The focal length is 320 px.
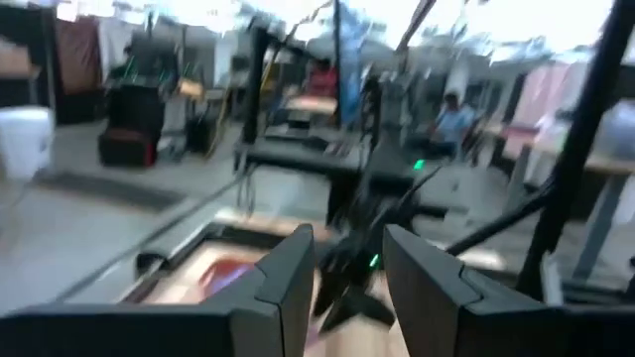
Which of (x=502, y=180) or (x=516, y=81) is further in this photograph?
(x=502, y=180)

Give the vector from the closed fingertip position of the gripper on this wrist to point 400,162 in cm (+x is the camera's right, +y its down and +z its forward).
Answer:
(10.8, -4.8, 36.7)

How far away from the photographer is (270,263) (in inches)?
2.97

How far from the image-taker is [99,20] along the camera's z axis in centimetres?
416.8

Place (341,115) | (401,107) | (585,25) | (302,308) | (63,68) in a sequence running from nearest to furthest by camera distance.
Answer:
(302,308) < (401,107) < (341,115) < (585,25) < (63,68)

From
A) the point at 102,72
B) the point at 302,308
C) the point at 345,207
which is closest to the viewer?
the point at 302,308

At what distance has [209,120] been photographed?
14.724 feet

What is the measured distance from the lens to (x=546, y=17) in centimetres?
372.6

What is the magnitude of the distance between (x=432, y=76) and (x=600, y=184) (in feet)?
8.325

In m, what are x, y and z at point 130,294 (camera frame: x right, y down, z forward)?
(-0.315, 0.186, 0.528)

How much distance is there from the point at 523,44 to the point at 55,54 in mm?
5710

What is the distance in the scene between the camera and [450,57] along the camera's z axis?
4036mm

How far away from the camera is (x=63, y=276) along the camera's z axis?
1.873 m

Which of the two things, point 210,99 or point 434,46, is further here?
point 210,99

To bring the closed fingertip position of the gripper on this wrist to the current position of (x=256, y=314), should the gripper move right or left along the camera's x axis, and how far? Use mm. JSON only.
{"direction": "left", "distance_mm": 19}

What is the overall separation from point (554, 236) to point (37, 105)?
5.004 meters

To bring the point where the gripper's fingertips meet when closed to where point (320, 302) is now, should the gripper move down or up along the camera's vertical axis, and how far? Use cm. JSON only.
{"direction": "down", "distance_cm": 17.0}

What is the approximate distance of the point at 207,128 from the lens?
449.9 centimetres

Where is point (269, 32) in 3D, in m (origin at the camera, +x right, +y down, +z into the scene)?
(-0.163, -0.479, 1.025)

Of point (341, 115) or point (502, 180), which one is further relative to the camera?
point (502, 180)

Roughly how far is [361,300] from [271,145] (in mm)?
830

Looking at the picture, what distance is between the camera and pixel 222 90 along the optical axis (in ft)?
14.917

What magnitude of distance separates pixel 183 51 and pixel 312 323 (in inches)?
187.03

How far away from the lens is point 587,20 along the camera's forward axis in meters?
3.670

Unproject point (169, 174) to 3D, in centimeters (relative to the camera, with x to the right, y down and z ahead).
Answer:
(-178.6, -9.0, 378.3)

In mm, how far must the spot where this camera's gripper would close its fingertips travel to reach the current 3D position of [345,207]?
891

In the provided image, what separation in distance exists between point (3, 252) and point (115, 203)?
0.896 meters
